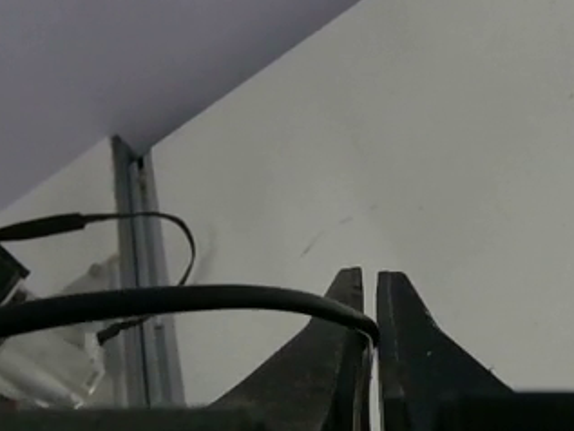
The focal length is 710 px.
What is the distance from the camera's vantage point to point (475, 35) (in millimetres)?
546

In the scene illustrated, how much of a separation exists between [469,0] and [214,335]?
34.0 cm

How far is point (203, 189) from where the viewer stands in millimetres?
630

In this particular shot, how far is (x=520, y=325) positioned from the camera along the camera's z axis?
14.65 inches

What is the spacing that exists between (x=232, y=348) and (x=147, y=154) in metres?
0.296

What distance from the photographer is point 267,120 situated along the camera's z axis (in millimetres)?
640

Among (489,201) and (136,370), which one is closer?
(489,201)

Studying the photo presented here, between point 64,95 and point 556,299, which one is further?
point 64,95

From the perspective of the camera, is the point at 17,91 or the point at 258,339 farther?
the point at 17,91

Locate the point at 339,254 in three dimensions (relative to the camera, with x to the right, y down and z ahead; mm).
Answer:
(36, 26, 484)

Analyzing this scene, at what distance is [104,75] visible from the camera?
71.4 cm

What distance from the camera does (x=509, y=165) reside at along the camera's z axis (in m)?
0.444

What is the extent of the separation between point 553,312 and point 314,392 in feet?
1.025

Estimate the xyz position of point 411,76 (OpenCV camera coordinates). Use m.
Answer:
(0.100, -0.111, 0.561)

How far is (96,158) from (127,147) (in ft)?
0.109

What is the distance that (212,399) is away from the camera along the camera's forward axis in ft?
1.542

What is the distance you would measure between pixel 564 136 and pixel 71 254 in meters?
0.435

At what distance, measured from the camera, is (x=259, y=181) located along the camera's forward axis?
1.927 feet

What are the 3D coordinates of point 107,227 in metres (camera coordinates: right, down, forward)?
(-0.156, 0.010, 0.652)

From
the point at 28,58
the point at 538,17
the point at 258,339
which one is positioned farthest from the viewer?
the point at 28,58

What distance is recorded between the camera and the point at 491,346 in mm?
375

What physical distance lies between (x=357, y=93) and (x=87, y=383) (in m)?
0.300

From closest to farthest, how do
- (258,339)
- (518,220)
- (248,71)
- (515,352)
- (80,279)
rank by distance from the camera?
(515,352) < (518,220) < (258,339) < (80,279) < (248,71)
